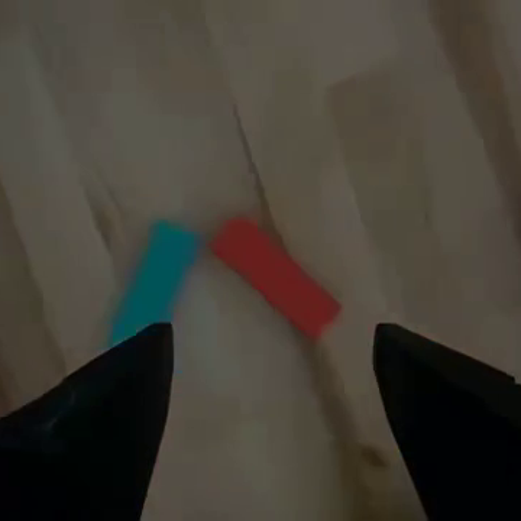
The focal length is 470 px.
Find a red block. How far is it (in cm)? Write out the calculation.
Pixel: (243, 245)
Edge pixels: (222, 227), (328, 323)
Span in pixels = sqrt((328 - 222)^2 + (323 - 227)^2) = 143 px
Real span: about 7.7 cm
Depth = focal length * real span / span in pixels = 470 * 7.7 / 143 = 25.3 cm
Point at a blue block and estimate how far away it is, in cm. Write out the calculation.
Pixel: (146, 306)
Edge pixels: (132, 281), (175, 299)
Span in pixels = sqrt((175 - 132)^2 + (299 - 281)^2) = 47 px
Real span: about 2.4 cm
Depth = focal length * real span / span in pixels = 470 * 2.4 / 47 = 24.0 cm
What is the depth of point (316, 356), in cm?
26.7
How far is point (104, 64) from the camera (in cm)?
25.0
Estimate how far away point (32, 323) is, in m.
0.265
